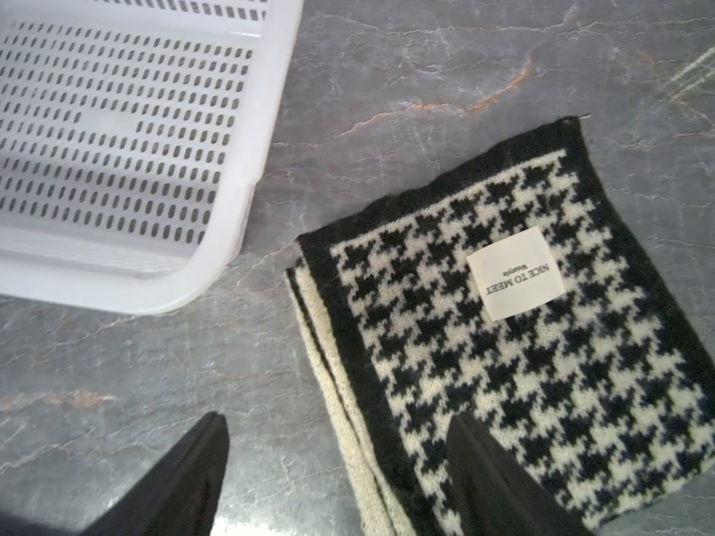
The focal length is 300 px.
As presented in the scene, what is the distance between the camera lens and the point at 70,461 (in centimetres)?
19.3

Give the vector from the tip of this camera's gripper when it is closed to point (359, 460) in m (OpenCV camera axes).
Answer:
(0.008, 0.057, 0.084)

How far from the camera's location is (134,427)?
0.199m

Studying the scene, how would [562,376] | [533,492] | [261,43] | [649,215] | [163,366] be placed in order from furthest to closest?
[649,215]
[163,366]
[562,376]
[261,43]
[533,492]

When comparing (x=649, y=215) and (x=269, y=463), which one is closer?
(x=269, y=463)

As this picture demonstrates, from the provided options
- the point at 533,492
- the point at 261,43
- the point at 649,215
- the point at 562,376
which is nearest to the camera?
the point at 533,492

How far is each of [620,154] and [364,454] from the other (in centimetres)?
28.7

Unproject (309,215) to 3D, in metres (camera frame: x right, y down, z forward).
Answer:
(-0.039, -0.039, 0.233)

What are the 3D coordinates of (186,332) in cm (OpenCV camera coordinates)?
(-12.7, 4.5, 21.2)

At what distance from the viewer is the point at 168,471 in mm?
64

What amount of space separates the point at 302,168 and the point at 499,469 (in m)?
0.220

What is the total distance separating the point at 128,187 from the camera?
0.228 meters

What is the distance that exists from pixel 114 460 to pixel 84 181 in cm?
20.3

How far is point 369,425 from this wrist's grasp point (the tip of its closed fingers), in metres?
0.081

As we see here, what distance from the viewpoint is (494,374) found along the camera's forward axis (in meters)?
0.178

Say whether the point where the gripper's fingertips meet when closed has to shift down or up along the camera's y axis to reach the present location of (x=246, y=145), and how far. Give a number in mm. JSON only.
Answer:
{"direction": "up", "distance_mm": 104}

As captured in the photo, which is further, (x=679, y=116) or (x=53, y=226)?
(x=679, y=116)

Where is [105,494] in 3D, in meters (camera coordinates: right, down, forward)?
(-0.172, 0.144, 0.191)

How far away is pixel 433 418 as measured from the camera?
0.566 feet

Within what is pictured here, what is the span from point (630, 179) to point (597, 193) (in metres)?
0.087

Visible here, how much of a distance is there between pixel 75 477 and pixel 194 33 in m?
0.344

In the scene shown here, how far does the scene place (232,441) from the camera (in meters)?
0.202

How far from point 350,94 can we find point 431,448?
24.9cm

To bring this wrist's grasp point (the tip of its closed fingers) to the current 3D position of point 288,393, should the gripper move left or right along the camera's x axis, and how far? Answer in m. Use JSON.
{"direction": "left", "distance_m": 0.042}

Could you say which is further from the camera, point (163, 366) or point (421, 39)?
point (421, 39)

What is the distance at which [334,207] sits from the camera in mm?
236

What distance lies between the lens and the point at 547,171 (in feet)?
0.657
